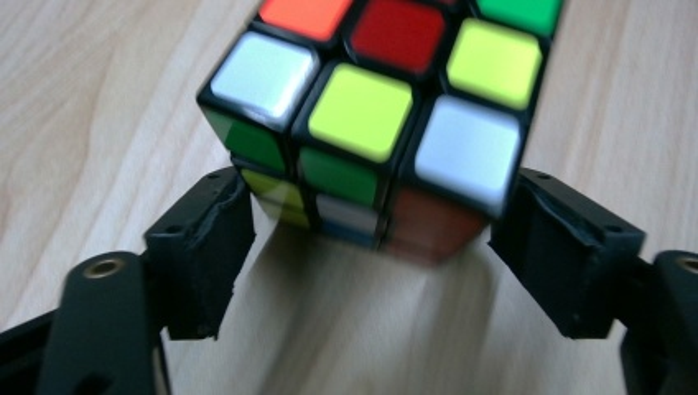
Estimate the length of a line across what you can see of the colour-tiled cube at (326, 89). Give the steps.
Actual size: about 5.6 cm
Opposite edges: (220, 63), (523, 139)
Size in pixels = sqrt((523 - 220)^2 + (139 - 63)^2) = 312 px
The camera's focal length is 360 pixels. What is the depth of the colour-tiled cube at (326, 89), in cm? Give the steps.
Depth = focal length * actual size / size in pixels = 360 * 5.6 / 312 = 6.5 cm
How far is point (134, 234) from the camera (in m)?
0.11
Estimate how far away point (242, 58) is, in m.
0.07
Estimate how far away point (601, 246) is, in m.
0.06
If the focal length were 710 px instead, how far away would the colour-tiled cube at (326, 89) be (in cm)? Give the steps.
Depth = focal length * actual size / size in pixels = 710 * 5.6 / 312 = 12.7 cm
